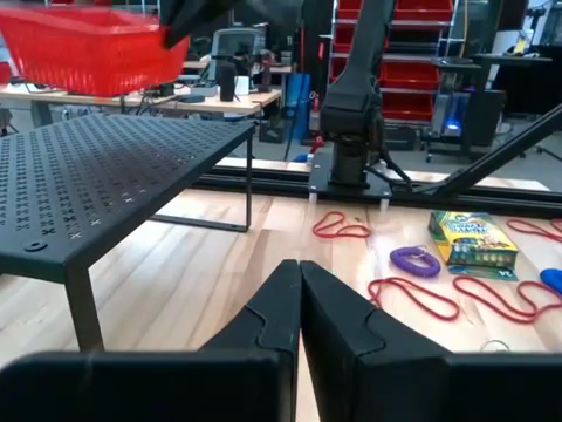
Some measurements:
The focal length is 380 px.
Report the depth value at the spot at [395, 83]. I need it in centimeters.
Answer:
400.5
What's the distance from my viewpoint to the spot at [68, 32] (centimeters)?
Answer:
30.5
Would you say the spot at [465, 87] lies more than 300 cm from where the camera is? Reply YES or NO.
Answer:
YES.
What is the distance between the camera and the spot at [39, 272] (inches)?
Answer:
6.6
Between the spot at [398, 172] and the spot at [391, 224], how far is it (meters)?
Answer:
0.124
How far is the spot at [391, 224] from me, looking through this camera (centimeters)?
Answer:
52.7
